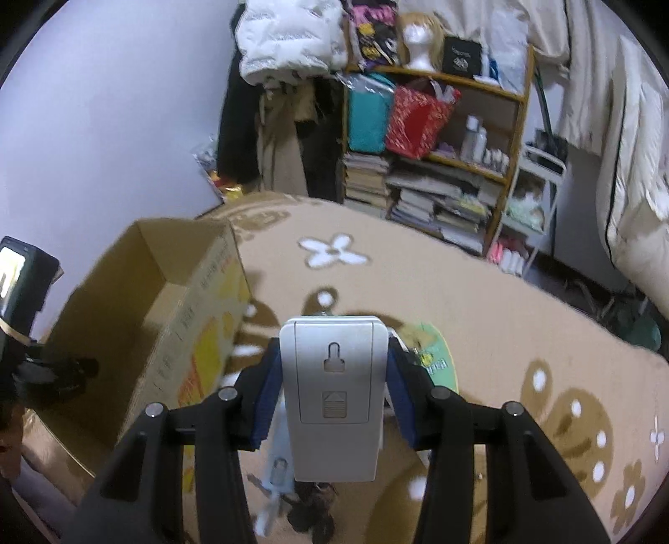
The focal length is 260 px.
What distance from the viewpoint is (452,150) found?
2.940 ft

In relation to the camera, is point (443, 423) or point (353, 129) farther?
point (353, 129)

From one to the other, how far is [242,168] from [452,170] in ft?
2.88

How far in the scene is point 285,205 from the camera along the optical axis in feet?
1.74

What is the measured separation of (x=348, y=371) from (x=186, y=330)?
0.428ft

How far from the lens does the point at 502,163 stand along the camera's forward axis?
77.0 cm

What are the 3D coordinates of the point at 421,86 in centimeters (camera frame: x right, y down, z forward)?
(30.5, -67.3, 68.4)

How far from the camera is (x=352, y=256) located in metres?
0.38

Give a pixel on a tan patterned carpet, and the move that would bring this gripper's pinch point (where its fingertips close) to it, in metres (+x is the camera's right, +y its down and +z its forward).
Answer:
(523,301), offset (0.292, 0.001, 0.191)

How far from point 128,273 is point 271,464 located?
0.858 ft

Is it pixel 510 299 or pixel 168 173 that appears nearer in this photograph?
pixel 510 299

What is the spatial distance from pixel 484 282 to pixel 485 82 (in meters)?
0.77

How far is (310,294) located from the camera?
1.048ft

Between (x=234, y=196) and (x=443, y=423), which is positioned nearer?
(x=443, y=423)

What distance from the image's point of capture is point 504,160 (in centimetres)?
75.9

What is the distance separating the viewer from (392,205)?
109.3 centimetres

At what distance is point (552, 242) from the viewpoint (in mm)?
940

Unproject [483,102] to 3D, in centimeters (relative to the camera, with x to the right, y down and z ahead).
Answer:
(63.3, -74.1, 76.4)
